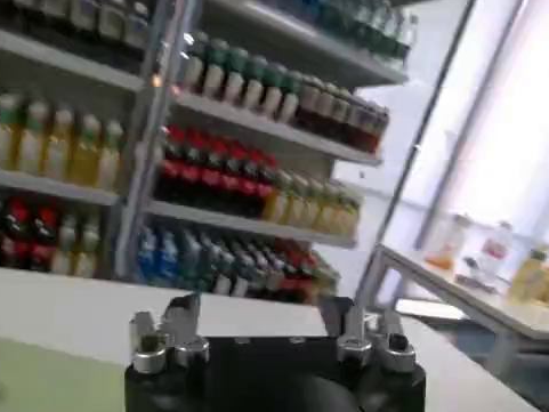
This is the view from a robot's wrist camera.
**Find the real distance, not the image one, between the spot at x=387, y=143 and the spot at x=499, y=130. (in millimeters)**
985 mm

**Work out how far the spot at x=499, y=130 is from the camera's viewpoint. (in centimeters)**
271.2 cm

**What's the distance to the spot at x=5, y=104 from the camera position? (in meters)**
0.967 m

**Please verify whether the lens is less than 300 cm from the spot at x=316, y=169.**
yes

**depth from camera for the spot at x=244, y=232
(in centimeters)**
163.0 cm

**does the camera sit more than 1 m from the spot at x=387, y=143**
yes

